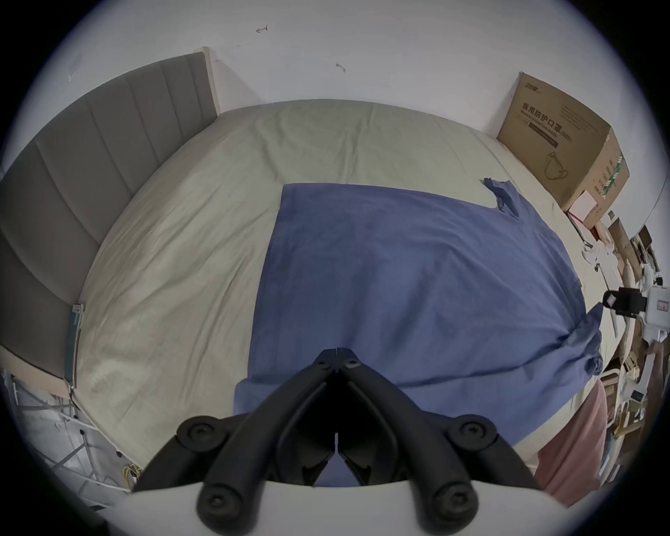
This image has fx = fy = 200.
Q: ok so the spot at x=184, y=360 and the spot at x=475, y=143, which one is further away from the camera in this shot
A: The spot at x=475, y=143
Q: what is distance between the spot at x=184, y=360 and the spot at x=174, y=369
Measure in centimetres. No need to be exact. Spell it out.
A: Two centimetres
Q: Tell me: the spot at x=226, y=140 or the spot at x=367, y=374, which is nearer the camera?
A: The spot at x=367, y=374
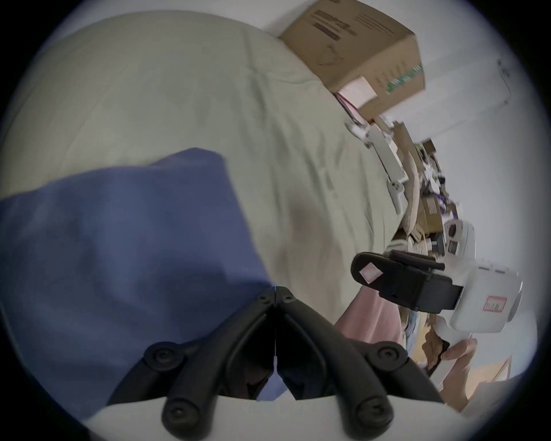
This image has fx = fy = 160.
Q: ok so the spot at x=228, y=149 and the spot at x=327, y=312, which one is further away from the camera in this shot
A: The spot at x=327, y=312
Q: what is distance between the spot at x=302, y=117 and the spot at x=182, y=156
Measure in centimetres. No need to be exact. Spell it out.
A: Twenty-four centimetres
Q: Tell me: the spot at x=282, y=222 or the spot at x=343, y=118, which is nearer the camera?
A: The spot at x=282, y=222
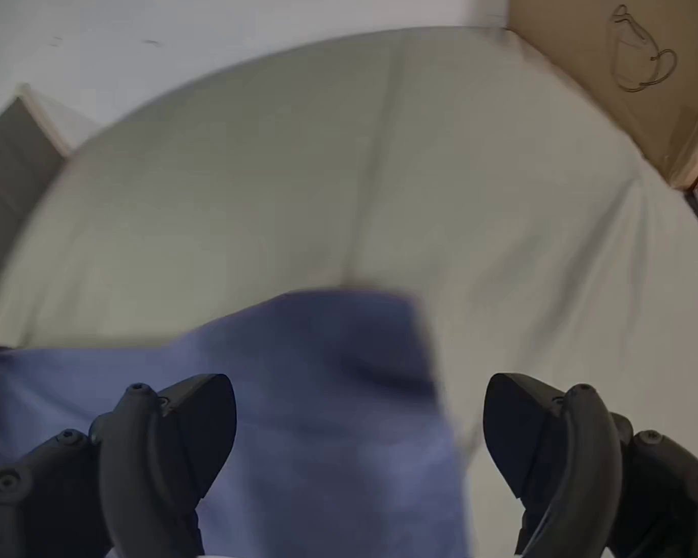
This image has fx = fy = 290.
Q: ok so the spot at x=514, y=172 and the spot at x=444, y=77, which one is further away from the camera in this shot
A: The spot at x=444, y=77
Q: what is distance between the spot at x=426, y=176 and the spot at x=332, y=13
Measure in centimetres. No need to be exact. Spell it out.
A: Fifty-eight centimetres
Q: Tell me: the spot at x=332, y=13 or the spot at x=128, y=256, which is nearer the camera?
A: The spot at x=128, y=256
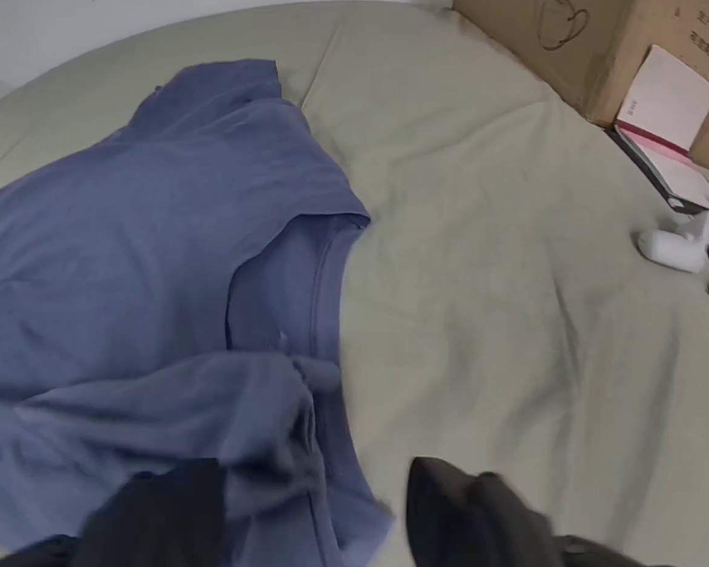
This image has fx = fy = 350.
Q: ok so the spot at x=47, y=197 and the spot at x=349, y=484, which one is further away from the camera in this shot
A: The spot at x=47, y=197
Q: what is distance between the spot at x=356, y=302 and the spot at x=47, y=197
Measure in centimetres. No need to be exact. Spell it out.
A: Thirty-two centimetres
Q: Tell me: the spot at x=312, y=479 or the spot at x=182, y=116, which is nearer the camera?
A: The spot at x=312, y=479
